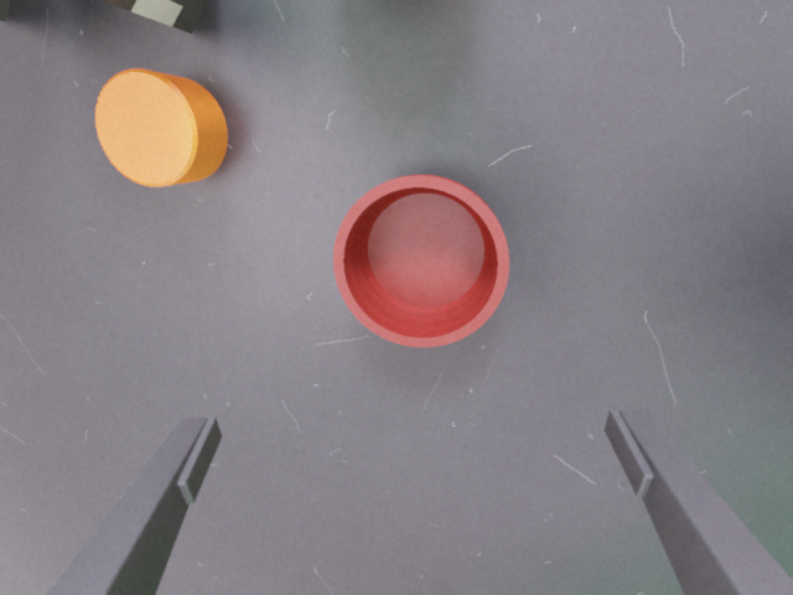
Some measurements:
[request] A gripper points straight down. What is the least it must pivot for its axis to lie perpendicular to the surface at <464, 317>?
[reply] 84 degrees
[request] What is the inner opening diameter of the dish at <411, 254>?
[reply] 57 mm
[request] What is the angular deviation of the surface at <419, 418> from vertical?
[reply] 90 degrees
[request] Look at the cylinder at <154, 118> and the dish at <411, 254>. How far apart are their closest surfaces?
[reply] 62 mm
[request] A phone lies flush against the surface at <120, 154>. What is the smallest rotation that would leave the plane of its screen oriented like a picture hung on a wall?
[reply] 90 degrees
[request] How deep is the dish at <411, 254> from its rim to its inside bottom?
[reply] 22 mm
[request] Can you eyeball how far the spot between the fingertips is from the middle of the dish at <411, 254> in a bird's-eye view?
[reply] 18 mm
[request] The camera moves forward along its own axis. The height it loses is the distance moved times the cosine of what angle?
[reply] 21 degrees
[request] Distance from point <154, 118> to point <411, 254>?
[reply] 109 mm
